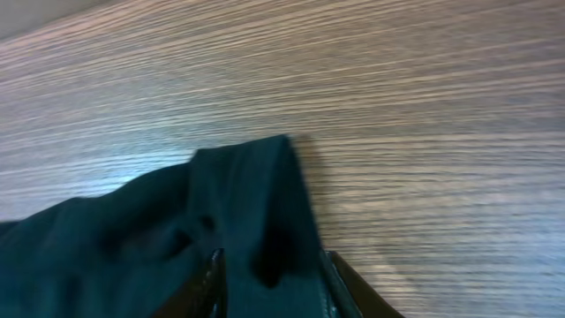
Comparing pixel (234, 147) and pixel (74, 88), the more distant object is pixel (74, 88).
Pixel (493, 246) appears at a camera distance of 112 mm.
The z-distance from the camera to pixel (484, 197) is 115 mm.
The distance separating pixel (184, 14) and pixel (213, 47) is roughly 30 mm.
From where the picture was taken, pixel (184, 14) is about 165 mm away.
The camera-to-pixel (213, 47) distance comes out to 157 mm.
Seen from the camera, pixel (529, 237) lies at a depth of 109 mm.
